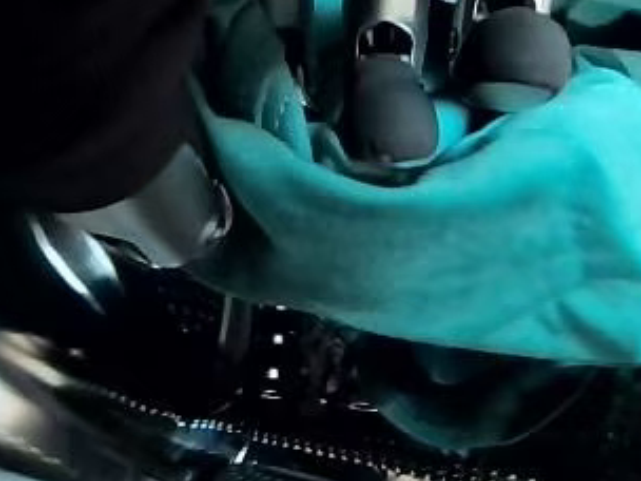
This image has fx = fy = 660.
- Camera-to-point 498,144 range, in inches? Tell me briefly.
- Roughly 4.3 inches.
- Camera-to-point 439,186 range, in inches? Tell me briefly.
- Roughly 4.3 inches.
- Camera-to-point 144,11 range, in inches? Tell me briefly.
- Roughly 2.6 inches.
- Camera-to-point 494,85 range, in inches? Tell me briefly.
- Roughly 4.2 inches.
